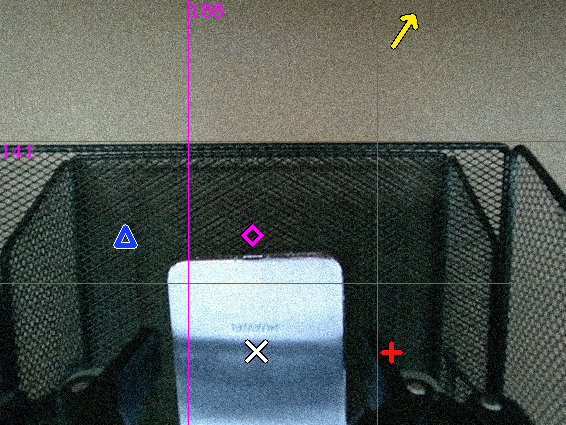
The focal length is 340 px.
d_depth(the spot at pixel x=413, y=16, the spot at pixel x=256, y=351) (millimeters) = 74
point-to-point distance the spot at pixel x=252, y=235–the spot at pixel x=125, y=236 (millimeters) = 82
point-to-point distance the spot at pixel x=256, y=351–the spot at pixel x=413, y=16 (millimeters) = 216
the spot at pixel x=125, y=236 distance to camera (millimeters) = 219
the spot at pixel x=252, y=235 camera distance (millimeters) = 222
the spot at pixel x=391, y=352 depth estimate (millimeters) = 235
